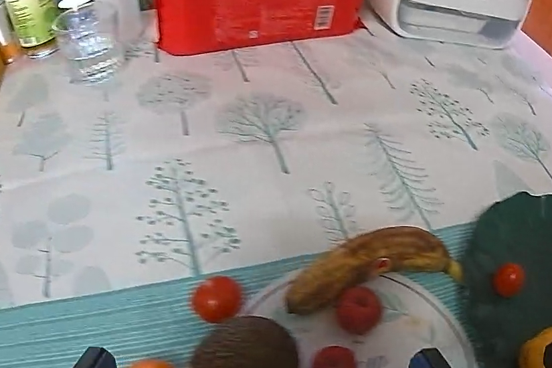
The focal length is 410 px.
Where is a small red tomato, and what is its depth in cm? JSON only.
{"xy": [217, 298], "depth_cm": 28.6}
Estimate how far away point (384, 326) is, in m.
0.302
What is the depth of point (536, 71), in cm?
53.6
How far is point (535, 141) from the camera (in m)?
0.431
